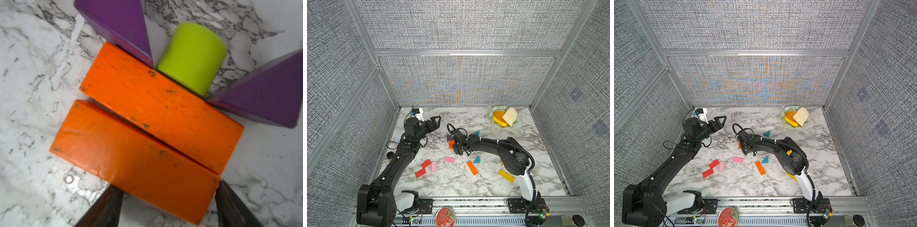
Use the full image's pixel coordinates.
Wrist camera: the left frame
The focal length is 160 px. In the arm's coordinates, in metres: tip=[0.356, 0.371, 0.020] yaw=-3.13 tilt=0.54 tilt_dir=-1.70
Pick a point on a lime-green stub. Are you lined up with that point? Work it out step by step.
Lime-green stub: pixel (190, 58)
Where the gripper would land: (172, 194)
Gap right in the image ≈ 0.008 m
Gap up in the image ≈ 0.072 m
Image right, in the arm's axes = (cos(yaw), sin(yaw)) = (cos(-3.13), sin(-3.13)) = (-1.000, -0.012)
Image up, in the arm's axes = (-sin(yaw), cos(yaw)) = (0.012, -1.000)
Move = gap right · image right + gap up · image up = 0.008 · (-1.000, -0.012) + 0.072 · (0.012, -1.000) = (-0.007, -0.072) m
Goal = tip + move = (0.356, 0.371) + (-0.007, -0.072) = (0.349, 0.299) m
Length of the move = √((-0.007)² + (-0.072)²) = 0.072 m
Lined up (within 0.02 m)? 0.072 ≥ 0.02, so no
